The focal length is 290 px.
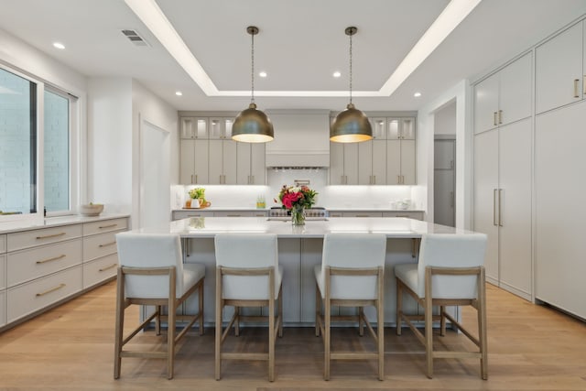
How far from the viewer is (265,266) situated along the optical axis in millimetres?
1826

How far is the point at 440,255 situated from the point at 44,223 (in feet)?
11.4

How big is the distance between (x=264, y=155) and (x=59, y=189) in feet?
10.5

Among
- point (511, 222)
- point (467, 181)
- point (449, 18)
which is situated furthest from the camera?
point (467, 181)

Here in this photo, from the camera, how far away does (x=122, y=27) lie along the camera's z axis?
9.18 ft

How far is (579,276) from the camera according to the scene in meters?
2.59

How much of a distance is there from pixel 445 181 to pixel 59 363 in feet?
20.7

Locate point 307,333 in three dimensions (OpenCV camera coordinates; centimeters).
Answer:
(12, 114, 239)

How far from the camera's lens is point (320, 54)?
134 inches

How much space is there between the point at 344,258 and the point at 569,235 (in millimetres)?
2361

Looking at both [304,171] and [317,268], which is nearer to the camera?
[317,268]

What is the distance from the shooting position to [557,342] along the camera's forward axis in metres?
2.29

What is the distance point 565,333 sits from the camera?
2422 millimetres

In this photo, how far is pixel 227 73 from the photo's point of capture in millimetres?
3951

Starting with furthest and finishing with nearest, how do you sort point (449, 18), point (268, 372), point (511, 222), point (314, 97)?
point (314, 97)
point (511, 222)
point (449, 18)
point (268, 372)

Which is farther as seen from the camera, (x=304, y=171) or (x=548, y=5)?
(x=304, y=171)

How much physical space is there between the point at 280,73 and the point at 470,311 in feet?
11.7

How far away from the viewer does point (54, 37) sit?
2.97 m

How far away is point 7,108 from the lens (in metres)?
3.03

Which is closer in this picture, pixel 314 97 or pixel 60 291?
pixel 60 291

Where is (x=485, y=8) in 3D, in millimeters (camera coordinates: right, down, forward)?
(1643, -1592, 2479)

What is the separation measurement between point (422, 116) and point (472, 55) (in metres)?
2.07

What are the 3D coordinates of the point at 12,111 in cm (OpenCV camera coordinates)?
(-296, -89, 307)
